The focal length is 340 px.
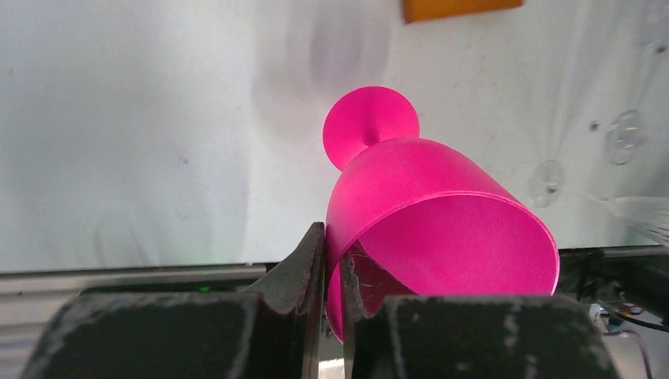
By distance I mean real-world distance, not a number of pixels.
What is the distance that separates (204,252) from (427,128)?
247 millimetres

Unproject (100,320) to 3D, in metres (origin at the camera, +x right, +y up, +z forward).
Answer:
(-0.023, -0.013, 0.033)

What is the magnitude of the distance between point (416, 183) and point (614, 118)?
0.464m

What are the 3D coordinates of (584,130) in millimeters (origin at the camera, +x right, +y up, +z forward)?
(304, 73, 413)

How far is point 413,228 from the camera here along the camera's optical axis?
0.554ft

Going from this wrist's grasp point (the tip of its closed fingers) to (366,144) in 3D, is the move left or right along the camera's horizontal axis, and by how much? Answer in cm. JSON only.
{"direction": "right", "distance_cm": 2.4}

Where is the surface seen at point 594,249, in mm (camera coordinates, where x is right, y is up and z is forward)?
(373, -86, 486)

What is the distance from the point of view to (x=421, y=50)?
320mm

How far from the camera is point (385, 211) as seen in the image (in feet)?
0.329

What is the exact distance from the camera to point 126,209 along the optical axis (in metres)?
0.278

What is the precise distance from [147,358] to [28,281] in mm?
337

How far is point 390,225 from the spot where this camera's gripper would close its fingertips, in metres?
0.038

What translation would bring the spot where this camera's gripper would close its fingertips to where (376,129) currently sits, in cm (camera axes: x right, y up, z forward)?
(3.1, 6.2, 9.9)

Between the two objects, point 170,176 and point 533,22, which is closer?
point 170,176

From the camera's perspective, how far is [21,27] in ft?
0.746

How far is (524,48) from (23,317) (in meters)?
0.426

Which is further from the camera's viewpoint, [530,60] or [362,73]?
[530,60]

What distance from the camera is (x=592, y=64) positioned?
1.277 feet

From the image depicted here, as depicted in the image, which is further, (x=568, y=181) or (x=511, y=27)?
(x=568, y=181)

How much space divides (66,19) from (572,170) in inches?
20.90

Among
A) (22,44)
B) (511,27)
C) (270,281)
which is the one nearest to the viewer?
(270,281)

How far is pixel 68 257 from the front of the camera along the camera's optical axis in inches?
10.79

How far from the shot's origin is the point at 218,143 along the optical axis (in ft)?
0.939

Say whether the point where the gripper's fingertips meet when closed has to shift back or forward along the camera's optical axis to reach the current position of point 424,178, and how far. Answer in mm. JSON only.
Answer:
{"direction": "back", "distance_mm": 41}

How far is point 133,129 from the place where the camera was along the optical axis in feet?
0.865

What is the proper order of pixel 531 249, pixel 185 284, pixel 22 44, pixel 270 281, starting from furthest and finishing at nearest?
1. pixel 185 284
2. pixel 22 44
3. pixel 531 249
4. pixel 270 281

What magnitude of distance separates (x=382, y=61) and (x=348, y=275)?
262mm
